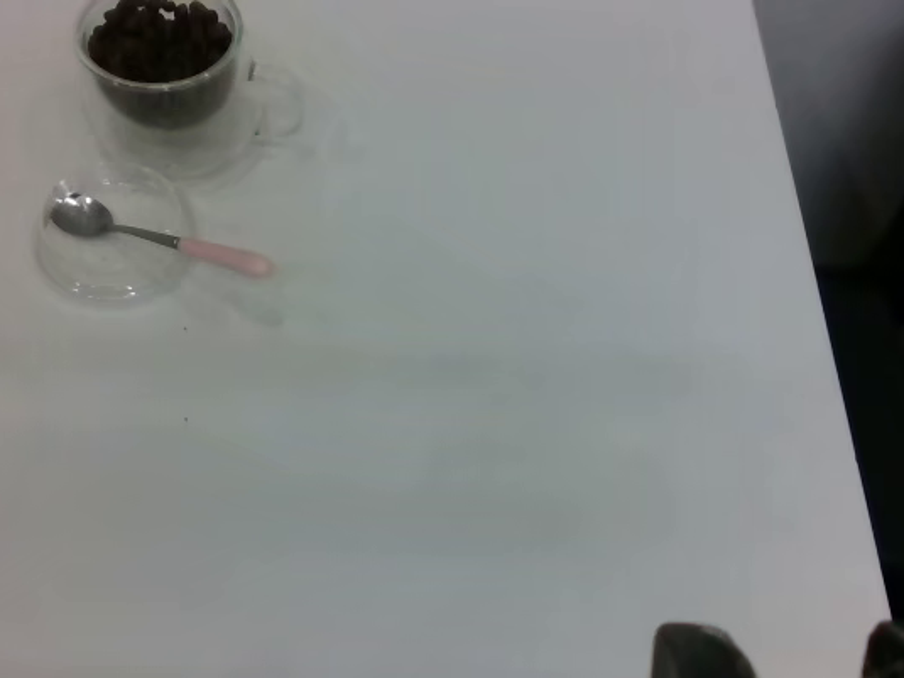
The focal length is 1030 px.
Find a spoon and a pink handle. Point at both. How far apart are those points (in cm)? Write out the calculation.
Spoon: at (80, 215), depth ≈ 56.2 cm
Pink handle: at (249, 262), depth ≈ 55.2 cm
Gap in the image plane ≈ 9.6 cm
Depth gap = 56.2 − 55.2 = 1.0 cm
Distance = √(gap in the image plane² + depth gap²) = √(9.6² + 1.0²) = 9.7 cm
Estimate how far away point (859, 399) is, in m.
0.932
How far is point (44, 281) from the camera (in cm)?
54.6
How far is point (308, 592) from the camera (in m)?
0.472
